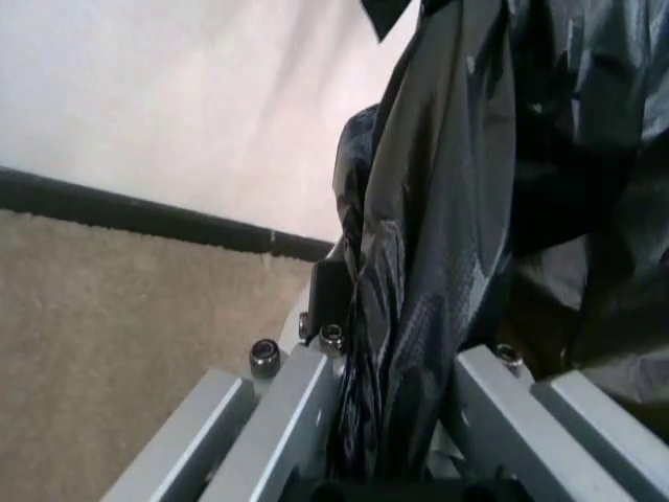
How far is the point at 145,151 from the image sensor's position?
1.406 ft

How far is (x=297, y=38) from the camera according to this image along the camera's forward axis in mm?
396

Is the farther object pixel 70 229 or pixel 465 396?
pixel 70 229

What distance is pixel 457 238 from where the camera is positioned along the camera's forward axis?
8.4 cm

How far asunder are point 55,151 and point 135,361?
211mm

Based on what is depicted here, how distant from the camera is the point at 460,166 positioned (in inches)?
3.38

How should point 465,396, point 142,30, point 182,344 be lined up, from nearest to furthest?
point 465,396, point 142,30, point 182,344

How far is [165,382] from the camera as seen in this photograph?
1.489 ft

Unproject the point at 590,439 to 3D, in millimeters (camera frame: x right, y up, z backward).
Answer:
(52, -28, -67)

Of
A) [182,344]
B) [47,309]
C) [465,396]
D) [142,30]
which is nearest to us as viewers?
[465,396]

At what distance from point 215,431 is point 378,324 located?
4.2 cm

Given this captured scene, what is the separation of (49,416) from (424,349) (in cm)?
44.6

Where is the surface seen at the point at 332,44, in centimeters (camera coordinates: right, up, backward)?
(0.1, 19.3, -41.6)

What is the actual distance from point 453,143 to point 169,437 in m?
0.082

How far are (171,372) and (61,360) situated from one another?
124 mm

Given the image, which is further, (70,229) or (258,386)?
(70,229)

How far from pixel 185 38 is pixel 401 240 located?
0.357 m

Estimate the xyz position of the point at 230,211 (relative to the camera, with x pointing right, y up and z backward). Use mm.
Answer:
(-169, 51, -562)

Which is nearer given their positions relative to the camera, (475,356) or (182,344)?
(475,356)

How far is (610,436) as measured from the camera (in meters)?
0.064

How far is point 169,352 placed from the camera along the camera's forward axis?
18.61 inches

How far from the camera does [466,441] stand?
0.082m

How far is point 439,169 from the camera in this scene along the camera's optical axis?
8.7cm
